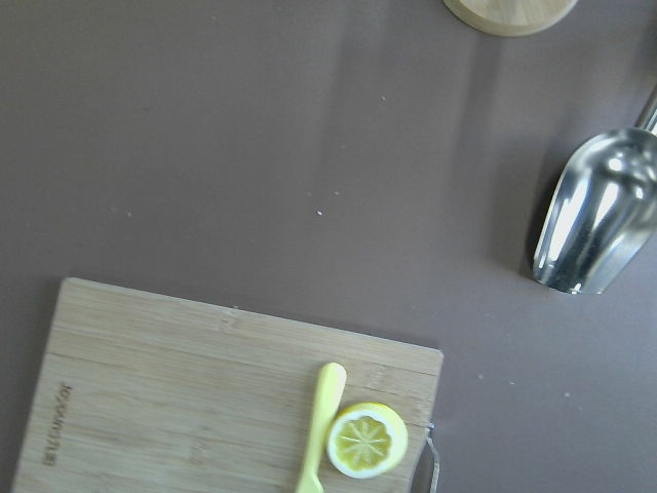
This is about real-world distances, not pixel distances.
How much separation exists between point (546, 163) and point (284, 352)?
0.947ft

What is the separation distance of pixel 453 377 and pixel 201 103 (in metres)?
0.330

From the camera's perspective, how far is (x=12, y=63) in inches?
16.32

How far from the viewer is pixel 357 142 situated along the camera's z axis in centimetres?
42.6

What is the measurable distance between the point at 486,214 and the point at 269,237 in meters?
0.195

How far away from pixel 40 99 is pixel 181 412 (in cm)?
29.8

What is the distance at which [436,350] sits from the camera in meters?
0.409

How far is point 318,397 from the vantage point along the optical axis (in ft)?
1.282

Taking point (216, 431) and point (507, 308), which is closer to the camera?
point (216, 431)

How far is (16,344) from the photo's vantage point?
0.406m

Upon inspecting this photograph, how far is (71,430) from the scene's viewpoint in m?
0.389

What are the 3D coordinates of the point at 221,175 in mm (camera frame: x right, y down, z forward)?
(-96, -62, 420)

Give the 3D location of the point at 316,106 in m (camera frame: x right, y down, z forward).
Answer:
(-0.012, -0.124, 0.425)

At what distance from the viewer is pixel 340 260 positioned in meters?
0.421

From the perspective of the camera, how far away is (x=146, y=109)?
1.374 ft

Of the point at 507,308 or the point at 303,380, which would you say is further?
the point at 507,308

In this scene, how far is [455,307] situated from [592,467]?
19.0cm

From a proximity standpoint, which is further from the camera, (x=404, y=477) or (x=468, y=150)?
(x=468, y=150)

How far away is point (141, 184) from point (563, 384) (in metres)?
0.415

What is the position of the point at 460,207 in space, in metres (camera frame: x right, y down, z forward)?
(0.118, -0.033, 0.427)

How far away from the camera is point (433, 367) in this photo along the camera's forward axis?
405 mm
